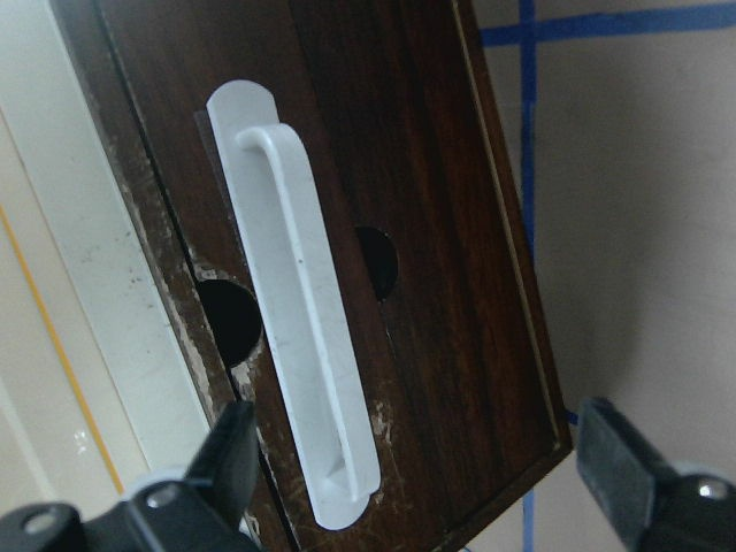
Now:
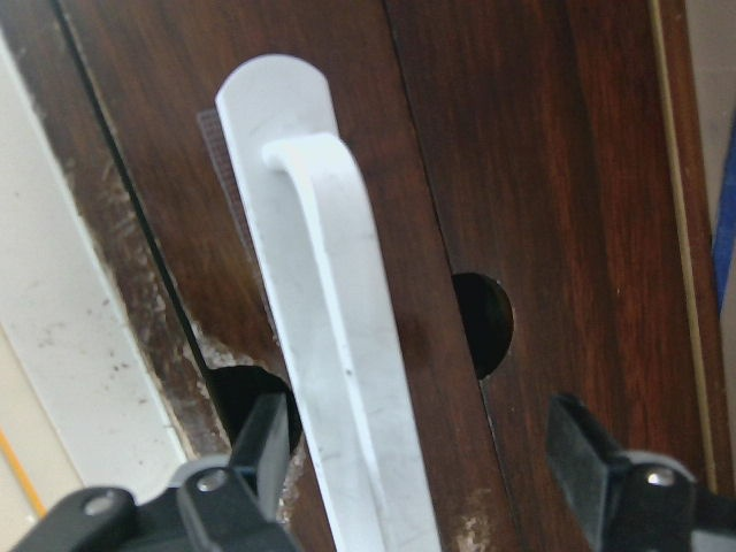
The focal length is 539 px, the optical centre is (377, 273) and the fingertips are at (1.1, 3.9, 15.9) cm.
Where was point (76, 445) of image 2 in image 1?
[103, 336]
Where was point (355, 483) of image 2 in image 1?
[301, 364]
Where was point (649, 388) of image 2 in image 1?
[492, 315]
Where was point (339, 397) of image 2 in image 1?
[289, 299]
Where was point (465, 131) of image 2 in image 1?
[358, 135]
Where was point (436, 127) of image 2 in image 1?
[340, 131]
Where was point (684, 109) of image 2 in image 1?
[494, 130]
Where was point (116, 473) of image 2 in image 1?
[131, 359]
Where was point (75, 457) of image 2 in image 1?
[102, 345]
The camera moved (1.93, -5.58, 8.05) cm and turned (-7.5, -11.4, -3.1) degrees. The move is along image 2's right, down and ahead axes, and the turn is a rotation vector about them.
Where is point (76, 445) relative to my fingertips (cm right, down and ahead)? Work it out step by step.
Same point in image 1: (103, 336)
Lens distortion: small
Corrected for the turn = (103, 336) rotated by (7.5, 11.4, 3.1) degrees = (227, 252)
Disparity in y = 252 - 445 = -193 px
Pixels from centre = 252 - 273 = -21 px
Depth = (focal length × move down - pixels from centre × move ahead) / disparity = (539 × (-5.58) - (-21) × 8.05) / (-193) = (-3007.62 - (-169.05)) / (-193) = -2838.57 / (-193) = 14.7 cm
Right of the camera = (x - centre x) × depth / focal length = (76 - 377) × 14.7 / 539 = -8.2 cm
Down from the camera = (y - centre y) × depth / focal length = (445 - 273) × 14.7 / 539 = 4.7 cm
From the fingertips = (right, down, depth) - fingertips = (-8.2, 4.7, 14.7) - (1.1, 3.9, 15.9) = (-9.3, 0.8, -1.2) cm
Between the fingers? no
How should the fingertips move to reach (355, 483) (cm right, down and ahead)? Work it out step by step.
Same point in image 1: (301, 364)
Lens distortion: small
Corrected for the turn = (301, 364) rotated by (7.5, 11.4, 3.1) degrees = (406, 291)
Disparity in y = 291 - 483 = -192 px
Pixels from centre = 291 - 273 = 18 px
Depth = (focal length × move down - pixels from centre × move ahead) / disparity = (539 × (-5.58) - 18 × 8.05) / (-192) = (-3007.62 - 144.9) / (-192) = -3152.52 / (-192) = 16.4 cm
Right of the camera = (x - centre x) × depth / focal length = (355 - 377) × 16.4 / 539 = -0.7 cm
Down from the camera = (y - centre y) × depth / focal length = (483 - 273) × 16.4 / 539 = 6.4 cm
From the fingertips = (right, down, depth) - fingertips = (-0.7, 6.4, 16.4) - (1.1, 3.9, 15.9) = (-1.8, 2.5, 0.5) cm
Between the fingers? no
